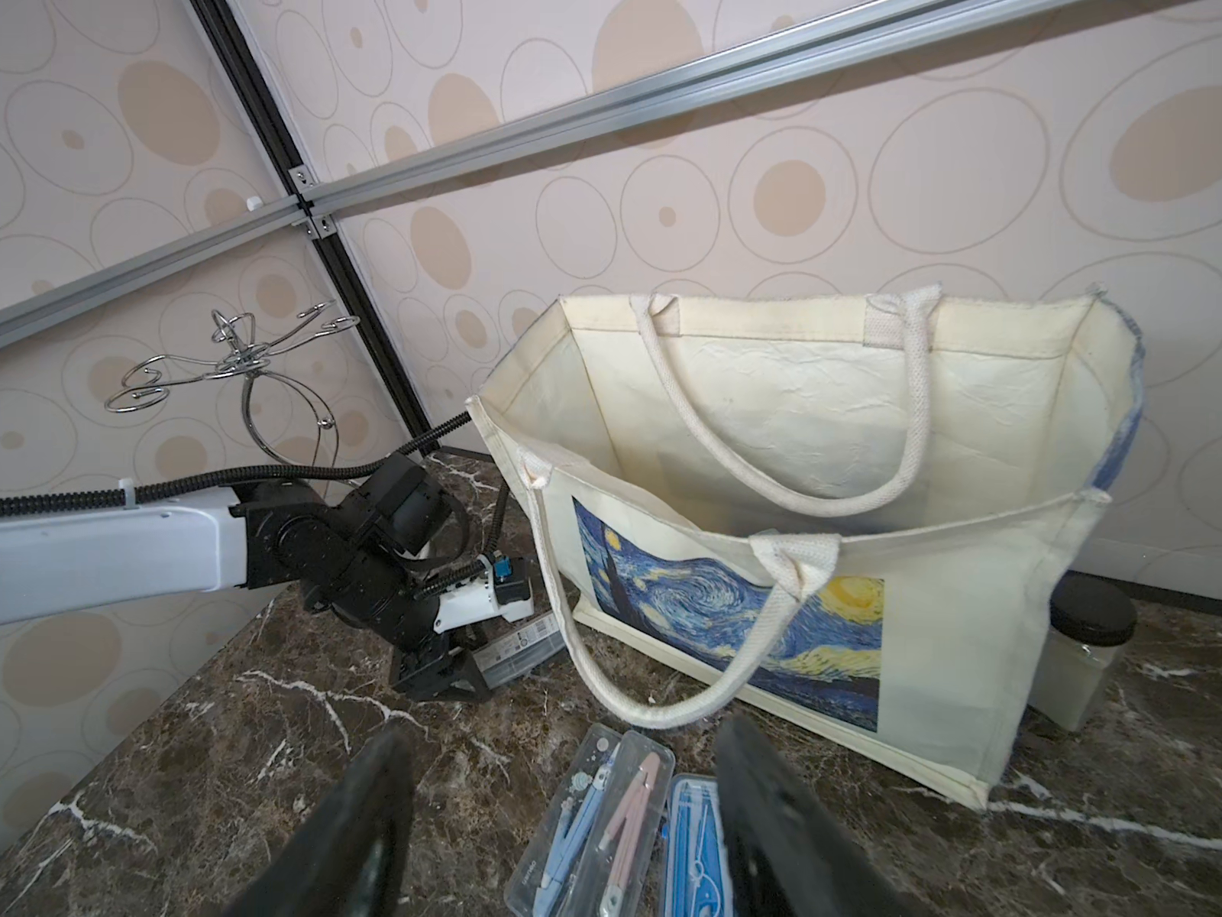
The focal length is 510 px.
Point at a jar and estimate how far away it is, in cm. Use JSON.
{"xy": [1091, 613], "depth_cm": 32.6}
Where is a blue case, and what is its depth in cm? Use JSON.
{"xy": [694, 876], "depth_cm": 35.5}
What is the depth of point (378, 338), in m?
0.866
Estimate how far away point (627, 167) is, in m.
0.494
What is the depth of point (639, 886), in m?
0.361
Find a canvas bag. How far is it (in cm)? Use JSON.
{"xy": [811, 485], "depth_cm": 41.6}
